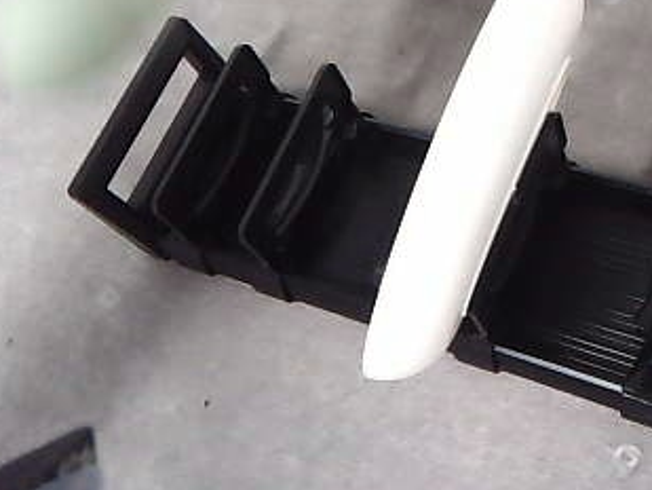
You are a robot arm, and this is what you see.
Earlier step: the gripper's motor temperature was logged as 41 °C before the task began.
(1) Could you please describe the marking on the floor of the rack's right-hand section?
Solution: It has a series of thin parallel lines or ridges.
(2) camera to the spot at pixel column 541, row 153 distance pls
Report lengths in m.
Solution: 0.438 meters or so.
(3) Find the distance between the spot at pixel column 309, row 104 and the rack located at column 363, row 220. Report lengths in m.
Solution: roughly 0.077 meters
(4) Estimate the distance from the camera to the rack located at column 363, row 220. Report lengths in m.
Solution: I'd estimate 0.533 meters.
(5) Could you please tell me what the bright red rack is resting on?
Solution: The rack is black, on a grey surface.
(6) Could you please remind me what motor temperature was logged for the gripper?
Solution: The gripper's motor temperature was logged as 41 °C.
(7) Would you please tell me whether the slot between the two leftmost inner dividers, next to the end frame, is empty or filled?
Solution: The slot between those two dividers is empty.
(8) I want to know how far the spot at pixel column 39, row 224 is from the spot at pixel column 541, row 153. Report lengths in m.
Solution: Looks like 0.338 meters.
